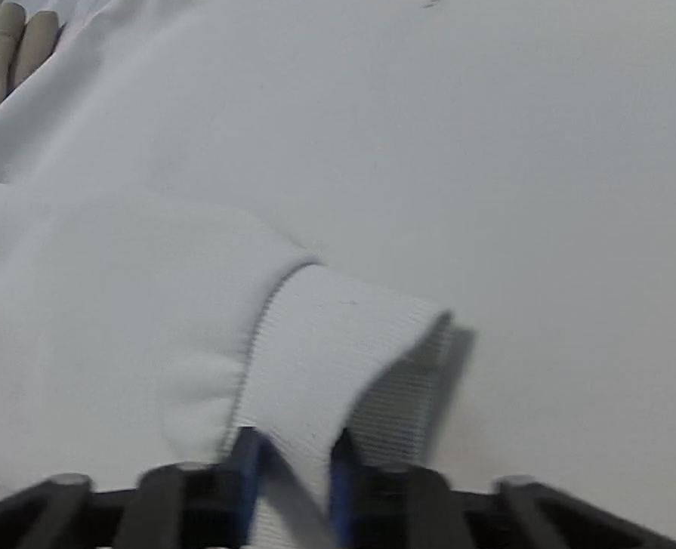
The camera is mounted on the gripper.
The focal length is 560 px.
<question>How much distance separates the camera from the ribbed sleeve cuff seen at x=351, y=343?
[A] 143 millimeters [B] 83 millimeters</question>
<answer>[A] 143 millimeters</answer>
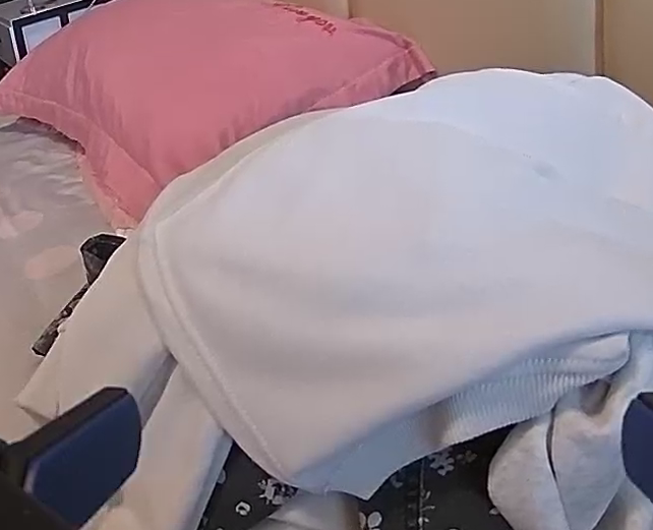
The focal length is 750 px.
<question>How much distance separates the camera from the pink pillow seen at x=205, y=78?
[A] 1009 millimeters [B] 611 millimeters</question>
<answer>[A] 1009 millimeters</answer>
